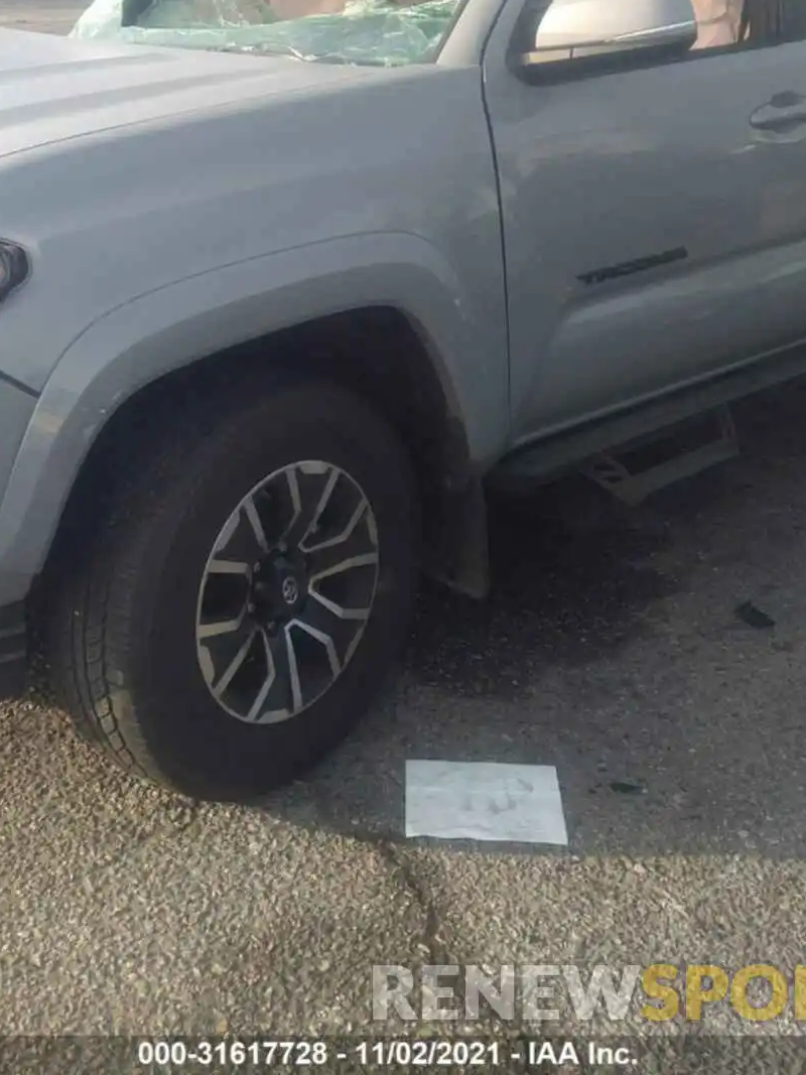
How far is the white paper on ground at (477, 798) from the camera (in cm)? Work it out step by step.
Opposite edges: (404, 797), (562, 806)
Actual size ~ 31.7 cm
Size in pixels = sqrt((562 - 404)**2 + (806 - 797)**2) = 158 px
Focal length ~ 1460 px
Distance from the camera = focal length * actual size / size in pixels = 1460 * 31.7 / 158 = 292.9 cm
